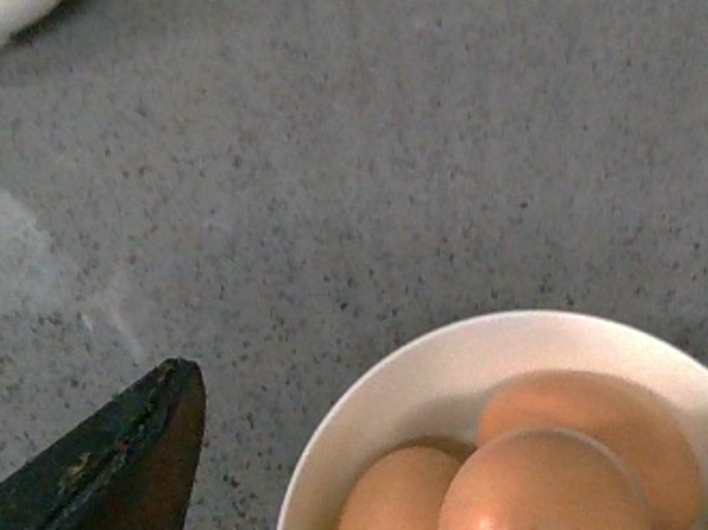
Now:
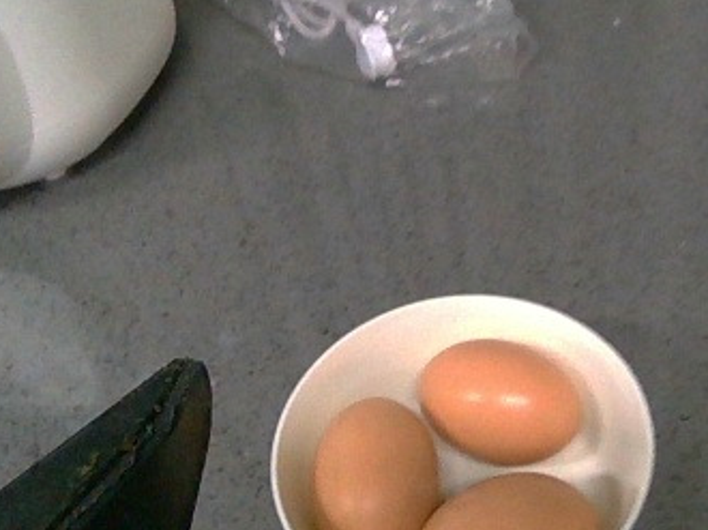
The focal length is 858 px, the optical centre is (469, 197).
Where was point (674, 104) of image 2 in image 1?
out of view
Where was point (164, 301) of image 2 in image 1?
[131, 239]
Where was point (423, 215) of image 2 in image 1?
[474, 143]
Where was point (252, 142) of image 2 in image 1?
[251, 16]
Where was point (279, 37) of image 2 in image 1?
out of view
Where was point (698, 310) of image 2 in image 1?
out of view
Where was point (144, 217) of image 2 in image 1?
[109, 113]
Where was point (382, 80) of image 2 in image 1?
out of view
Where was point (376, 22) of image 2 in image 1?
out of view
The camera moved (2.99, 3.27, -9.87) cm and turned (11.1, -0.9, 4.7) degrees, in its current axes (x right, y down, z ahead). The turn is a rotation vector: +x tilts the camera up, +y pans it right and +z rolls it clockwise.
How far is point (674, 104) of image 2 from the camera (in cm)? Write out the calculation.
In image 1: out of view, so can't triangulate
Estimated depth: about 47.7 cm
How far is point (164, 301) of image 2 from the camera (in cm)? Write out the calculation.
In image 1: (131, 239)
Lens distortion: small
With the camera's turn undone = (131, 239) rotated by (-11.1, 0.9, -4.7) degrees = (148, 437)
Disparity in y = 437 - 301 = 136 px
Pixels from centre = 437 - 197 = 240 px
Depth = (focal length * move down - pixels from centre * move ahead) / disparity = (858 * 3.27 - 240 * (-9.87)) / 136 = (2805.66 - (-2368.8)) / 136 = 5174.46 / 136 = 38.0 cm
